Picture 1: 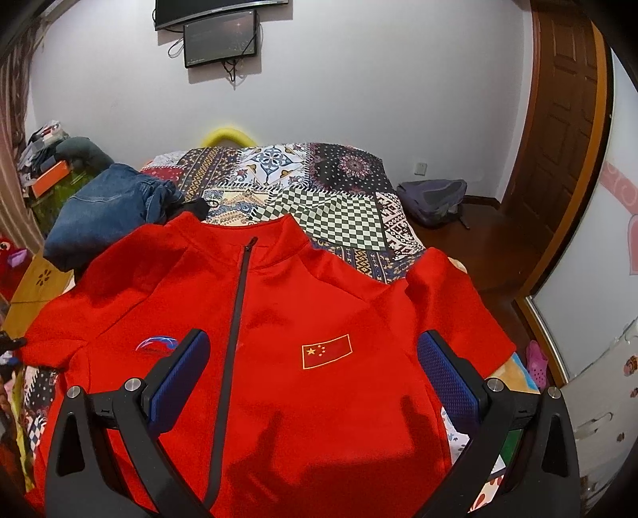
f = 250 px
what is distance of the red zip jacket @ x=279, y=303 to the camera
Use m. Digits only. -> 0.314
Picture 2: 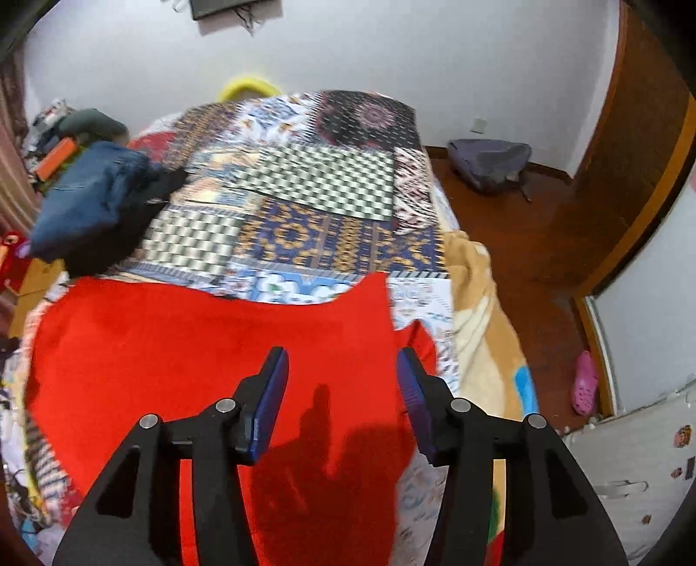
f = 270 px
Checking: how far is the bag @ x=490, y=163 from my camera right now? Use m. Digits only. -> 1.047
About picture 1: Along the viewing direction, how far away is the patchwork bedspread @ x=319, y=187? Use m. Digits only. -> 0.580
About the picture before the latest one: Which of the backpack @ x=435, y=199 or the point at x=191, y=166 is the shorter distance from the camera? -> point at x=191, y=166
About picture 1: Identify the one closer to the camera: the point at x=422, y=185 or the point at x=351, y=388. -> point at x=351, y=388
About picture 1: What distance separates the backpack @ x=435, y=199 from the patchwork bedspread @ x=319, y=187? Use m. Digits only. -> 0.963
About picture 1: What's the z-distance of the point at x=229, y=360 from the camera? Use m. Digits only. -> 0.246
